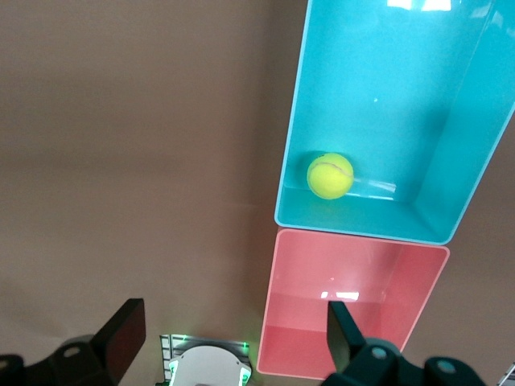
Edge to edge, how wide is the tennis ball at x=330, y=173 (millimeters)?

Around 64 millimeters across.

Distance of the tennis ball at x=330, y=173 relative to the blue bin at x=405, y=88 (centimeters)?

15.6 centimeters

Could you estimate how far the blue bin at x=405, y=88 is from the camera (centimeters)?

The blue bin at x=405, y=88 sits about 42.5 centimeters away.

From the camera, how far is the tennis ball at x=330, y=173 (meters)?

About 0.425 meters.

